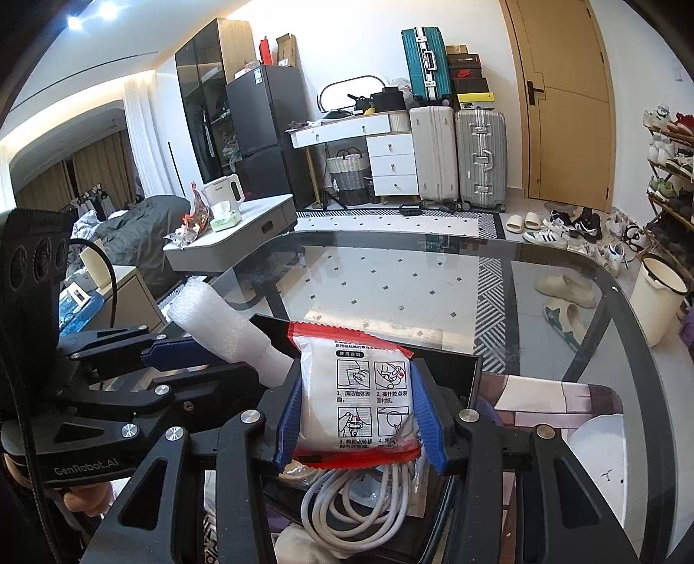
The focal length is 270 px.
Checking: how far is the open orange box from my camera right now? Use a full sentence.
No open orange box in view, so I can't say.
